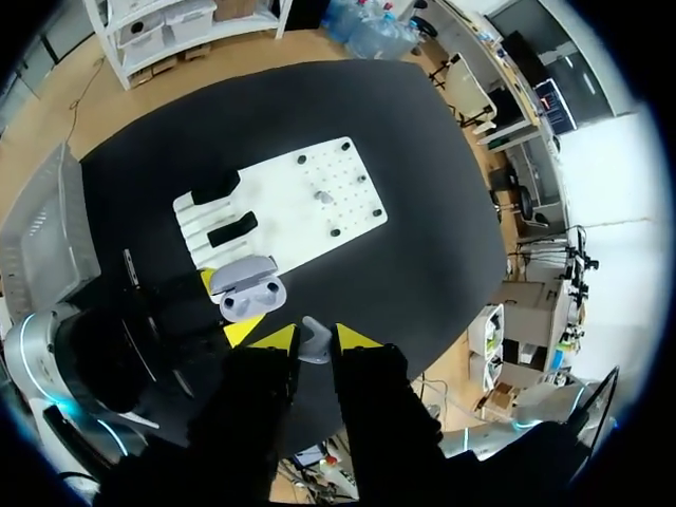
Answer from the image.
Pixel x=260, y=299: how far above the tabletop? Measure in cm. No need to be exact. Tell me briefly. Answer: Measured up from the tabletop, pixel x=260, y=299 is at 15 cm.
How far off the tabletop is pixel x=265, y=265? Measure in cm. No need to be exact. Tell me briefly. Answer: Measured up from the tabletop, pixel x=265, y=265 is at 17 cm.
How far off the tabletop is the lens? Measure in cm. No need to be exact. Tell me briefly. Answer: The lens's height over the tabletop is 31 cm.
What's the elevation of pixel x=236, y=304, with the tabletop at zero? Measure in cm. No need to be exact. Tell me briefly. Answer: Pixel x=236, y=304 is 15 cm above the tabletop.
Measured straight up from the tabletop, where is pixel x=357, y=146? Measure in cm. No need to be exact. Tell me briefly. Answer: Measured up from the tabletop, pixel x=357, y=146 is at 0 cm.
